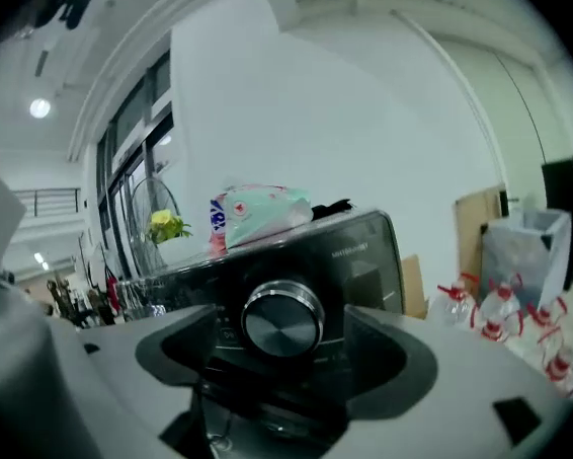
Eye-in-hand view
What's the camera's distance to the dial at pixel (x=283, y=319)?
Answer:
102 millimetres
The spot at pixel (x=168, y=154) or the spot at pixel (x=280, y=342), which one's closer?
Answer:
The spot at pixel (x=280, y=342)
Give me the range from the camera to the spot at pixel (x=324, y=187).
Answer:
845 millimetres
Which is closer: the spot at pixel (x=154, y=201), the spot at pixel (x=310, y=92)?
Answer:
The spot at pixel (x=310, y=92)
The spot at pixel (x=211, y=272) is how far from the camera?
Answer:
133 millimetres
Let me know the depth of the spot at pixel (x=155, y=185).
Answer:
1535 millimetres
